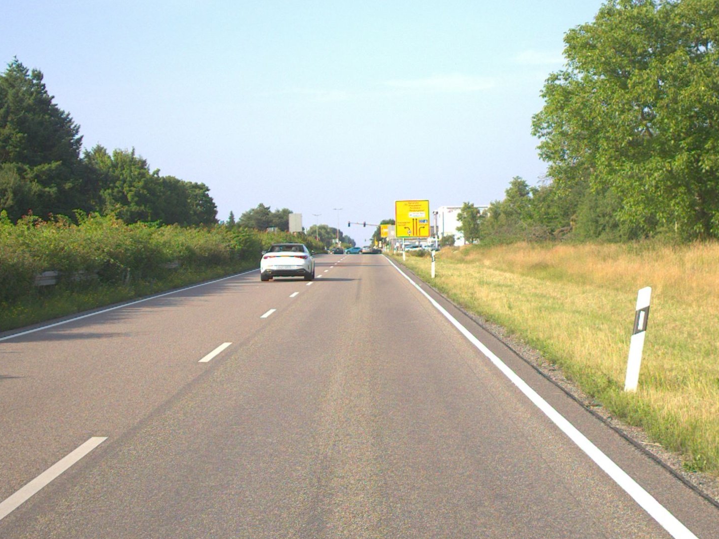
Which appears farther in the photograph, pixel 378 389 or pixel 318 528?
pixel 378 389

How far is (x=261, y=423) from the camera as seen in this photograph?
45.9 ft

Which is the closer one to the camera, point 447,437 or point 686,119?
point 447,437

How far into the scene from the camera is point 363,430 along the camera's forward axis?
1343cm

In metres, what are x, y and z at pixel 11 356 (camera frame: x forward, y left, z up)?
(21.94, 4.46, -1.11)

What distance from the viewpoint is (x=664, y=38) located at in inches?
2323

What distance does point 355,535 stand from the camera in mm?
8777

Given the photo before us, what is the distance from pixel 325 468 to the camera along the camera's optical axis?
11286mm

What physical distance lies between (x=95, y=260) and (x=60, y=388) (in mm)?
21657

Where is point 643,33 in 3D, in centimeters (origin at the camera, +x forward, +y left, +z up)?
(5926, -991, 819)

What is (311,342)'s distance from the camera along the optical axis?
2502 centimetres

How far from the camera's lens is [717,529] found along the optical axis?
892cm

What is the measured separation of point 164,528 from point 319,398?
7.25 meters

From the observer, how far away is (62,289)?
3696 cm

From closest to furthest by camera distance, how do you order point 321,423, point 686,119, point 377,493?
point 377,493, point 321,423, point 686,119

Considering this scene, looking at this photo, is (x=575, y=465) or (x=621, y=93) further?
(x=621, y=93)

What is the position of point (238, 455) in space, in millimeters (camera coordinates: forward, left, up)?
(11957, 846, -1298)

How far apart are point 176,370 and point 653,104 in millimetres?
41411

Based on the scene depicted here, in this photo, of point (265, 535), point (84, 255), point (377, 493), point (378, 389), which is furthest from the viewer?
point (84, 255)

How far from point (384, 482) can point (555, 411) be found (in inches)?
187

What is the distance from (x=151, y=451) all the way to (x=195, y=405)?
3207 millimetres

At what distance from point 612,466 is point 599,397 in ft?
18.9

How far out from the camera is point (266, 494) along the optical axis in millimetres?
10129
